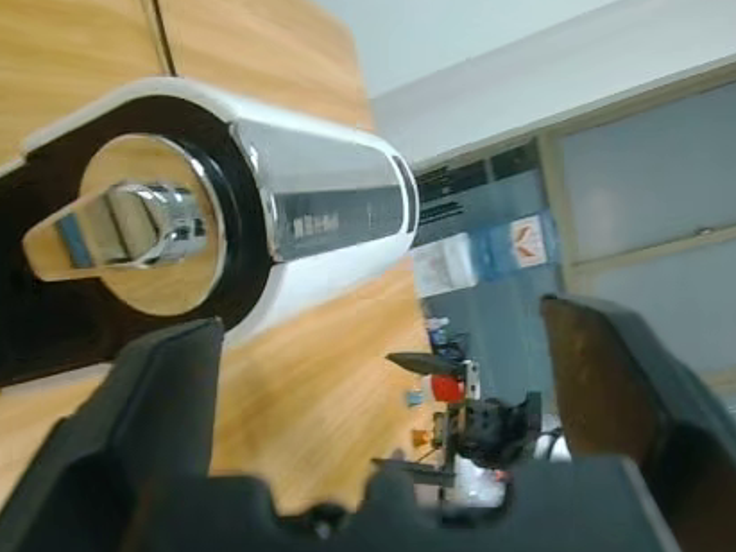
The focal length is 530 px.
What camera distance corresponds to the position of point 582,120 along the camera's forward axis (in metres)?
2.132

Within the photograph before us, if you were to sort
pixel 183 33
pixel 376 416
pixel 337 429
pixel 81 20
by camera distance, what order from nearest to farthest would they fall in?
pixel 81 20 < pixel 183 33 < pixel 337 429 < pixel 376 416

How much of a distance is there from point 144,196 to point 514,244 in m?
2.033

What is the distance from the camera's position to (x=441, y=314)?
2.380 metres

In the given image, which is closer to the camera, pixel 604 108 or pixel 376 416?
pixel 376 416

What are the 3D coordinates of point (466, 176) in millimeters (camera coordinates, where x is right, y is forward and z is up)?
(403, 2271, 399)

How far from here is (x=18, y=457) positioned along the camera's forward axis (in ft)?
0.949

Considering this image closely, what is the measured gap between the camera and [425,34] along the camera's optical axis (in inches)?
83.15

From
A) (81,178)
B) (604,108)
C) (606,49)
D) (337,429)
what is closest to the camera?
(81,178)

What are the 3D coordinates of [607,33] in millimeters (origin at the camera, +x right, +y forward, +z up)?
(794, 1905, 792)

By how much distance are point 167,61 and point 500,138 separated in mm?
1767

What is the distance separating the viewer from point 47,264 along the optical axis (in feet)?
0.603

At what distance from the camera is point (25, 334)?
0.801 feet

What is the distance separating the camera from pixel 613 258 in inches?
84.66

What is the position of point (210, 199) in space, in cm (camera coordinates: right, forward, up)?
(-5.4, 18.8, 2.5)

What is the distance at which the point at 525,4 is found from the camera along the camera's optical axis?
198.4cm

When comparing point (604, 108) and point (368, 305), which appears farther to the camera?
point (604, 108)

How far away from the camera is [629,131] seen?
2.088 meters

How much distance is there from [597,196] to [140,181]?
219.9cm

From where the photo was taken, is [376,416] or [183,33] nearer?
[183,33]

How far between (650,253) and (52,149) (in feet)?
7.378

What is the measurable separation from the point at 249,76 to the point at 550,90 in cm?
158.8

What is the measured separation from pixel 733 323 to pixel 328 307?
78.04 inches
